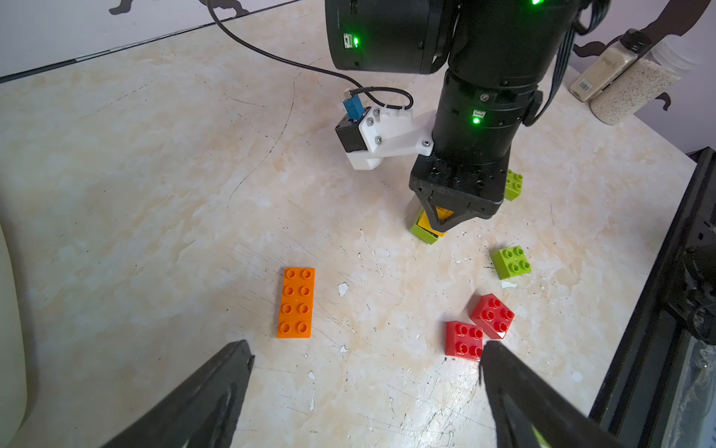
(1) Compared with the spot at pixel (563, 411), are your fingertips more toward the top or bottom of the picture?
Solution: Top
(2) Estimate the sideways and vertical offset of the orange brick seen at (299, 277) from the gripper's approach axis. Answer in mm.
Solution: Left by 64 mm, down by 85 mm
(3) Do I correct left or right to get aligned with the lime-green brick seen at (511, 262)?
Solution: Right
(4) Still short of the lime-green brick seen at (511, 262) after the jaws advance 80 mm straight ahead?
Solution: Yes
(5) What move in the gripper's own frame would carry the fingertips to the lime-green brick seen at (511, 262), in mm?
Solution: Right by 180 mm, down by 96 mm, forward by 181 mm
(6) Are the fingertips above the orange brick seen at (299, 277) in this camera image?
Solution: No
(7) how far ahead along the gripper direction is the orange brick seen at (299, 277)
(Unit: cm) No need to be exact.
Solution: About 14 cm
